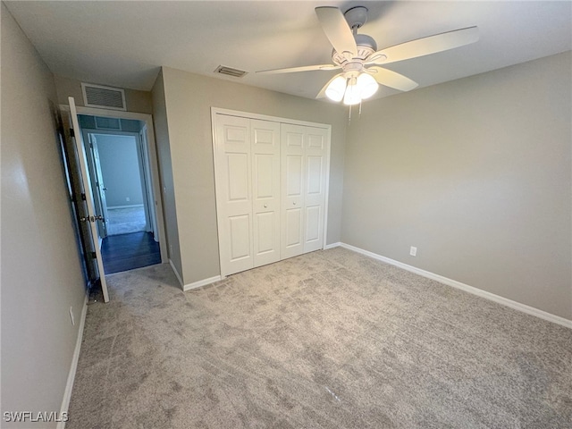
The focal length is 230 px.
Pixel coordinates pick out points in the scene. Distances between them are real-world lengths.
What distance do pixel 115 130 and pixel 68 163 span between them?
1.83m

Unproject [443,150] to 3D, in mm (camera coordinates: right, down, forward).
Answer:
(1847, -748, 2654)

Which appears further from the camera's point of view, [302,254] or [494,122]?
[302,254]

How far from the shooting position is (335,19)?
1.07 metres

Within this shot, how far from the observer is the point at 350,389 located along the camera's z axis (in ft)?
4.82

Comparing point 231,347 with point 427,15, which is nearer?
point 427,15

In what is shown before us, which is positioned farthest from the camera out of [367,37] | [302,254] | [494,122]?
[302,254]

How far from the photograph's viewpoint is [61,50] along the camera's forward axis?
1.85 meters

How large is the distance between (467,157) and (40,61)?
4160 millimetres

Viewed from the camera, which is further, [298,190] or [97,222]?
[97,222]

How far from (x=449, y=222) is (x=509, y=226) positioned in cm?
52

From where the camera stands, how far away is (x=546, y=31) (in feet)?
5.24

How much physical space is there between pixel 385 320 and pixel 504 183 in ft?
5.92

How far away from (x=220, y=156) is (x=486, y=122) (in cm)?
283

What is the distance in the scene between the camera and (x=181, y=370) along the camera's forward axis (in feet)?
5.21

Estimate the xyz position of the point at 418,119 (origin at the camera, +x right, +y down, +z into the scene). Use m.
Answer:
(1.65, -1.19, 2.83)

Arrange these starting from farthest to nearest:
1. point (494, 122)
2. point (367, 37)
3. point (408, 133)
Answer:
point (408, 133)
point (494, 122)
point (367, 37)

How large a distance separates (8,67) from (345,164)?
359 centimetres

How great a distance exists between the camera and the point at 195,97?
2361 mm

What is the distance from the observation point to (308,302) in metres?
2.39

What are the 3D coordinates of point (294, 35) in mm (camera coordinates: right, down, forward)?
(62, -1310, 1657)

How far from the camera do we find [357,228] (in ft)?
12.3

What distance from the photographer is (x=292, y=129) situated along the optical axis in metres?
3.15
